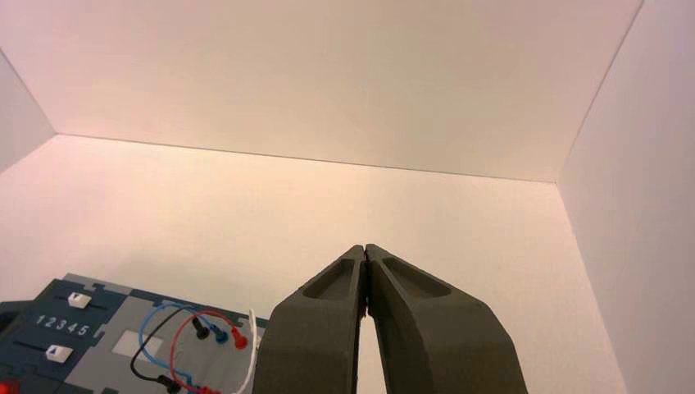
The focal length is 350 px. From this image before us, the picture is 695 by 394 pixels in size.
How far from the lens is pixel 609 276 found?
461 millimetres

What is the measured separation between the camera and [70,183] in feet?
2.28

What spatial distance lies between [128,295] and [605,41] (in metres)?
0.70

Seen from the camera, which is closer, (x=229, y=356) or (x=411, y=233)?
(x=229, y=356)

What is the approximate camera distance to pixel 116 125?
763 mm

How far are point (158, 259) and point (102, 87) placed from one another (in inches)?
15.91

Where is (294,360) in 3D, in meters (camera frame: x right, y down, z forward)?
(-0.009, 0.032, 0.069)

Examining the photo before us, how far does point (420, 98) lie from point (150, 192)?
1.742ft

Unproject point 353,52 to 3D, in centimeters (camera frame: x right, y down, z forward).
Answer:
(1.8, -23.2, 55.3)

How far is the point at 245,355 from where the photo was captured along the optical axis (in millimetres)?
361

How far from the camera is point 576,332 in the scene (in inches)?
17.68

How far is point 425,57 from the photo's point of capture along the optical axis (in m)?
0.54

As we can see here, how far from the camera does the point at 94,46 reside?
641 millimetres

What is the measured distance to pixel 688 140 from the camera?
0.36 meters

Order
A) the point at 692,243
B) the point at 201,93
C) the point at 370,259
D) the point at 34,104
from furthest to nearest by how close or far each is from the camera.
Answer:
the point at 34,104 → the point at 201,93 → the point at 692,243 → the point at 370,259

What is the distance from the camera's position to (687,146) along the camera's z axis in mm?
358

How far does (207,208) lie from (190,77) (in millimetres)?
246

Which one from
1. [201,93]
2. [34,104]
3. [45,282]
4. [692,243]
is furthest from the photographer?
[34,104]

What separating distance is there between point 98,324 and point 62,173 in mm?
491

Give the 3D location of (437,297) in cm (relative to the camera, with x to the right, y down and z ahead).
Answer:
(2.4, 2.5, 8.7)

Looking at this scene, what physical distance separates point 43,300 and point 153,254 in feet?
0.53

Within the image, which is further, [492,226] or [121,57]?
[121,57]
